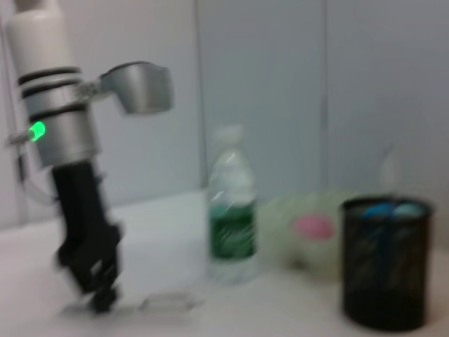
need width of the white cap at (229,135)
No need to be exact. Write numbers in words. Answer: two centimetres
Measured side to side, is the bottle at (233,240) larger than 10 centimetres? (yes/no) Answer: no
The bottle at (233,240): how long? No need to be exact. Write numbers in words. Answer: eighteen centimetres
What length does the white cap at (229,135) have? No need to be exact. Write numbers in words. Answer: three centimetres
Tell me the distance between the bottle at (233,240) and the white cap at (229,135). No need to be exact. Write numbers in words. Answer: twelve centimetres
